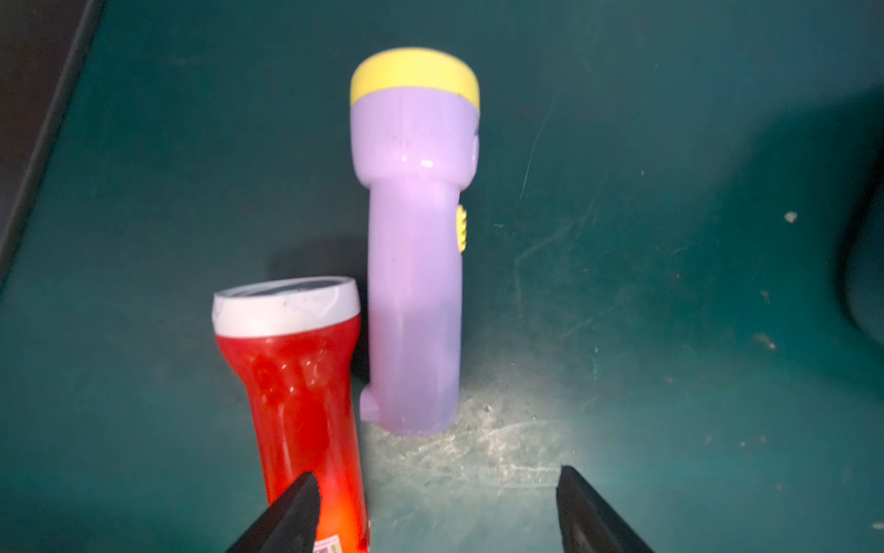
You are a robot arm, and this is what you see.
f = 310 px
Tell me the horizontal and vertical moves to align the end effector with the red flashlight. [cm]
4.6 centimetres left and 3.6 centimetres up should do it.
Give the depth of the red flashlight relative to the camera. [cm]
Close to 9.4 centimetres.
